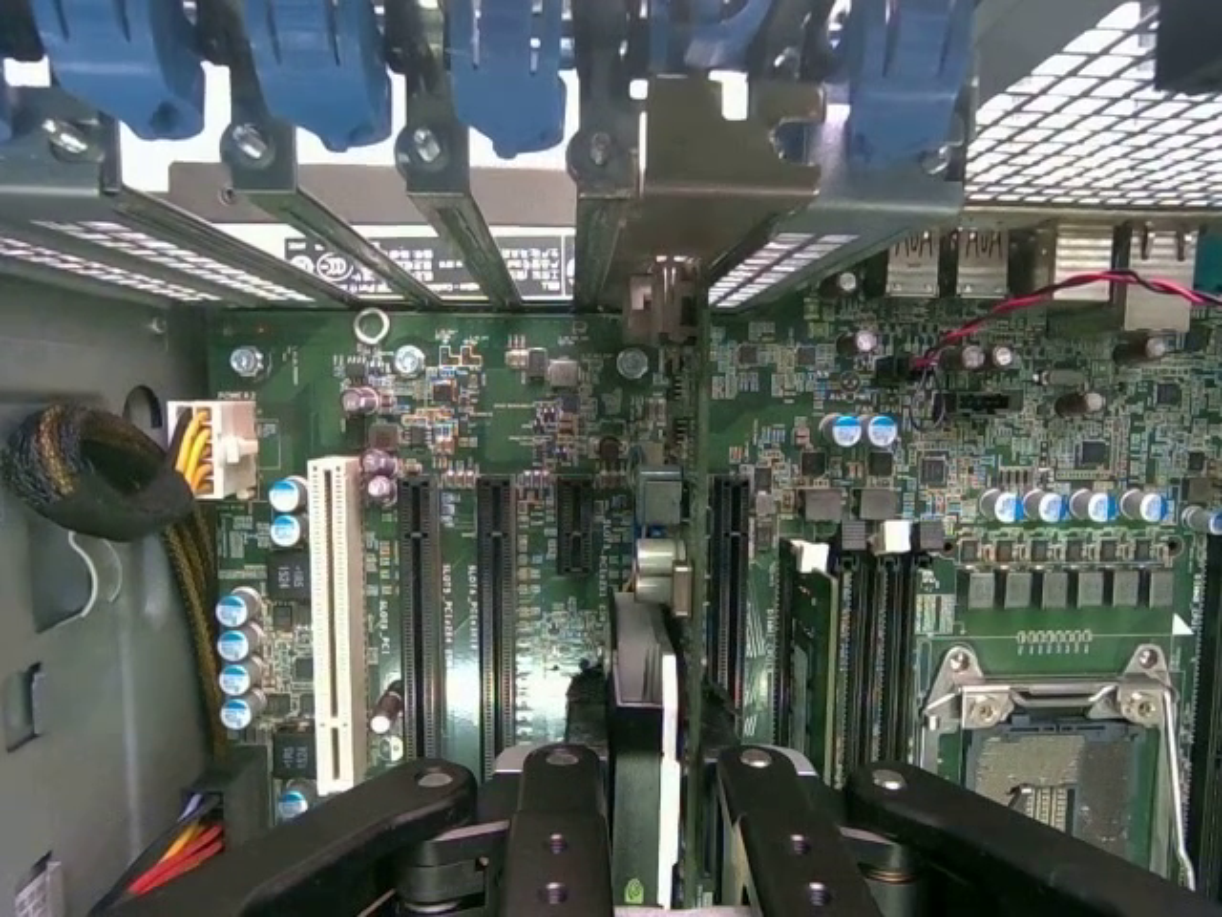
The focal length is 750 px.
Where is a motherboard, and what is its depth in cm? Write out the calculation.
Position in the image: (948, 581)
Edge pixels: (219, 520), (1208, 590)
Apparent size = √((1208 − 219)² + (590 − 520)²) = 991 px
Actual size ≈ 27.5 cm
Depth = focal length × actual size / apparent size = 750 × 27.5 / 991 = 20.8 cm
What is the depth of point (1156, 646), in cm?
21.3
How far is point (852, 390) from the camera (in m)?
0.202
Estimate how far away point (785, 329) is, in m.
0.201
